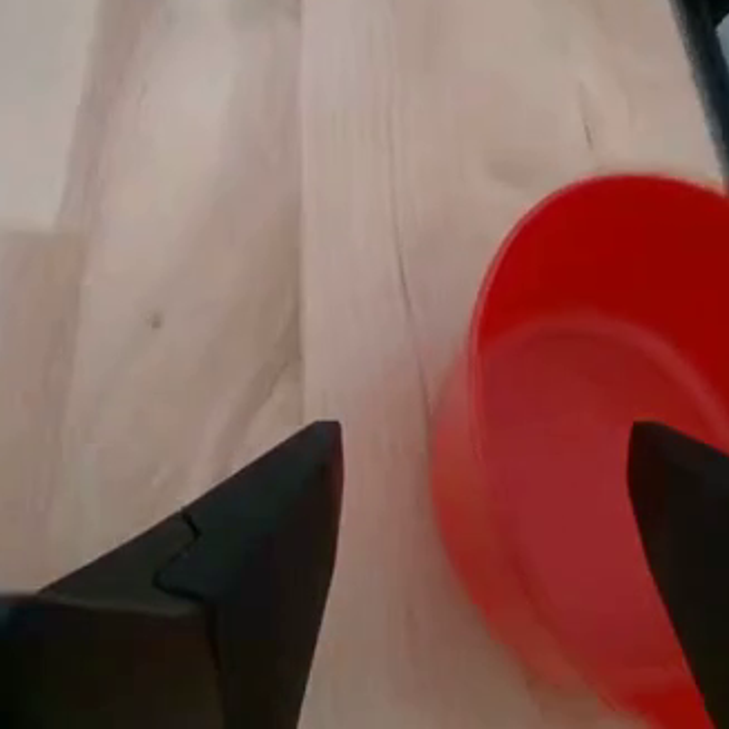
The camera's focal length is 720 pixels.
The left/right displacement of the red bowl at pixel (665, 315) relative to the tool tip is 5.3 cm right.
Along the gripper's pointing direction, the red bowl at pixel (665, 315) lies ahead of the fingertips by 8.4 cm.
